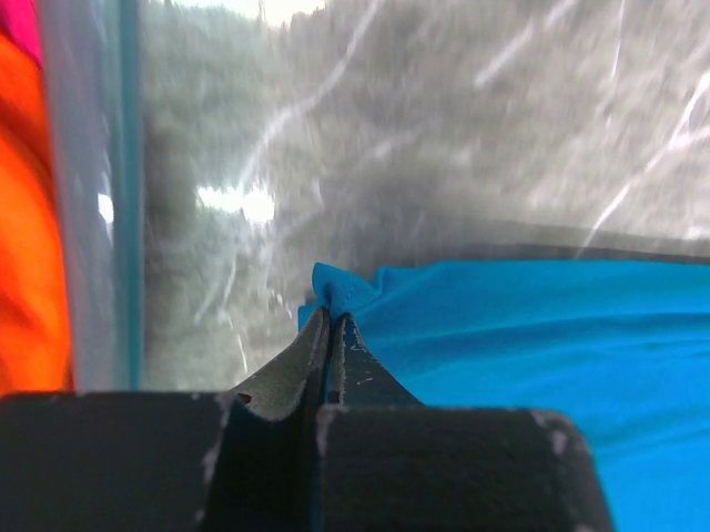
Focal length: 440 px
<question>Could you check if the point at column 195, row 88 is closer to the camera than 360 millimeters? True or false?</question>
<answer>true</answer>
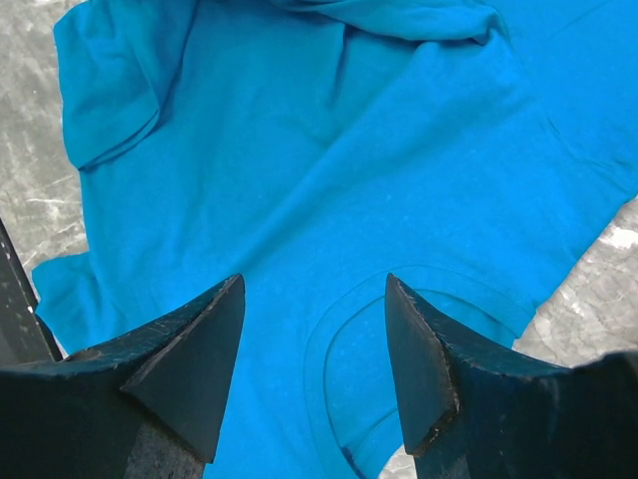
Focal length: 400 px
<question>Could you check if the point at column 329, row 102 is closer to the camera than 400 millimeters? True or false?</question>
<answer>true</answer>
